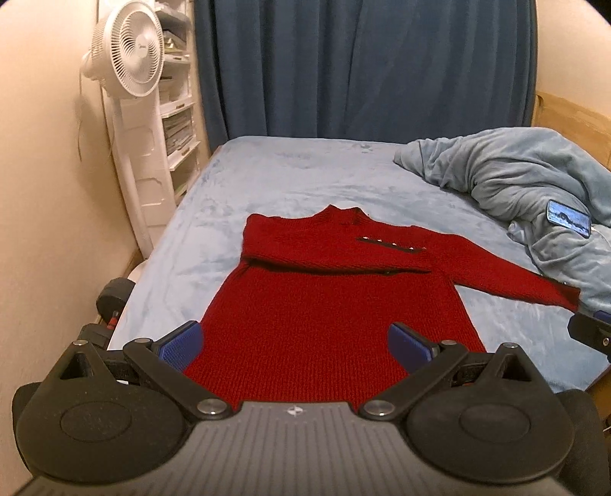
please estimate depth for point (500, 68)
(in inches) It's about 46.0in away.
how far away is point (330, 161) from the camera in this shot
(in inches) It's 47.0in away.
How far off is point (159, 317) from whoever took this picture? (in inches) Somewhere near 18.3in.
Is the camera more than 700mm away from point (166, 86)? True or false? true
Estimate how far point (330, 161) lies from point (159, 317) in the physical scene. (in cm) About 97.8cm apart.
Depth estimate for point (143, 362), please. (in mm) Maybe 77mm.
